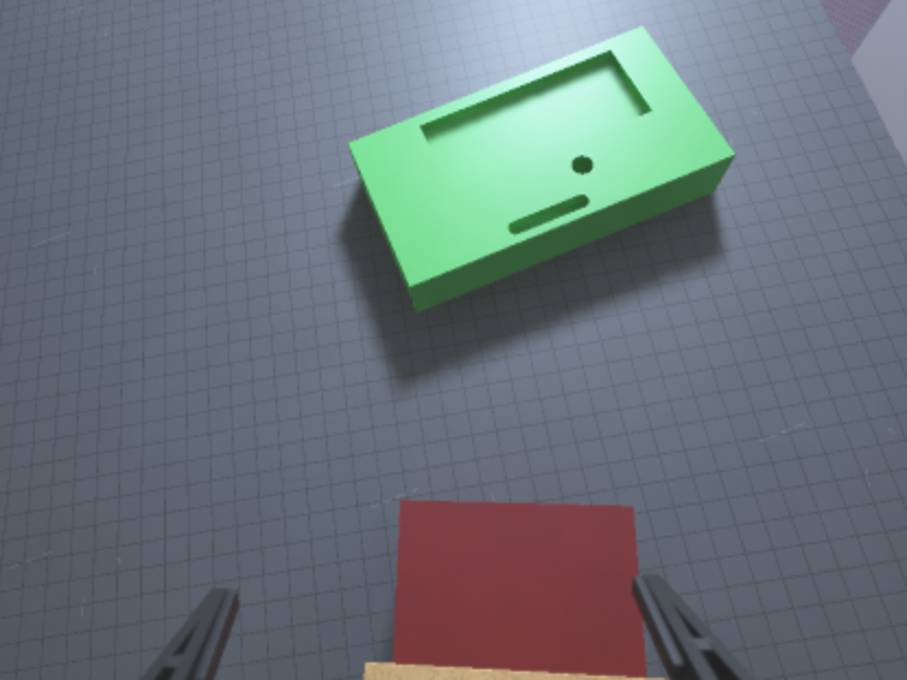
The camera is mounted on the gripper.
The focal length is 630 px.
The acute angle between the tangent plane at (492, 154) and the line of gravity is 90 deg.
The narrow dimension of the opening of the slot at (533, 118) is 2.1 in.
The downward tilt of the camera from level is 70 deg.
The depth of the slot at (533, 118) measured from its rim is 0.3 in.
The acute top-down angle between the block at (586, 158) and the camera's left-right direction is 22 deg.
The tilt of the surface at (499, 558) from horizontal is 0 deg.
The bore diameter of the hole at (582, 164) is 0.5 in.
